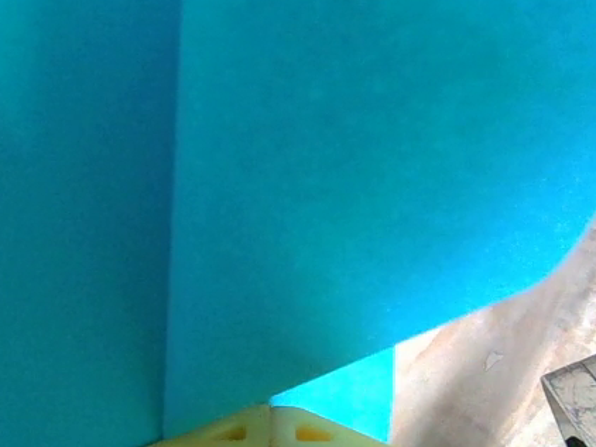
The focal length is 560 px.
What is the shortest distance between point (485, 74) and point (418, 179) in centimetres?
2.0

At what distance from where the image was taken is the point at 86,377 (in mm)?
62

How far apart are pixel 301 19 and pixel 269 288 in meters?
0.034

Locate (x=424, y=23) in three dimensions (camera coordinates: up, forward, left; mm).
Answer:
(27, 76, -17)

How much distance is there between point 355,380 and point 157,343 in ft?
0.157

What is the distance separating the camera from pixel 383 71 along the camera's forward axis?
2.94 inches

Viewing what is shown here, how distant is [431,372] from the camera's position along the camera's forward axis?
0.143 metres

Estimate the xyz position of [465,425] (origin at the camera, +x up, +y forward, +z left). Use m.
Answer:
(-0.065, 0.179, -0.053)

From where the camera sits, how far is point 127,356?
65 millimetres

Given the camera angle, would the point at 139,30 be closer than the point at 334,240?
Yes

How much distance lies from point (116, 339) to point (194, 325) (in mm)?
10

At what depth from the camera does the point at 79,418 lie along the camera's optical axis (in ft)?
0.206

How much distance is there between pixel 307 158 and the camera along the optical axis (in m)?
0.072

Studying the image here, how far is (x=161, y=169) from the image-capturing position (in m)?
0.061

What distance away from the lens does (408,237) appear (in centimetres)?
9.0

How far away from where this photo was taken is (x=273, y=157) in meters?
0.069

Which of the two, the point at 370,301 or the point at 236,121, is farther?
the point at 370,301

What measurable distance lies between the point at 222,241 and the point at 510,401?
0.588ft

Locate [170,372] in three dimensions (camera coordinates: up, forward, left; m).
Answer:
(-0.019, 0.070, 0.016)

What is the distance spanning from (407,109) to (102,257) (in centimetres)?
4.7
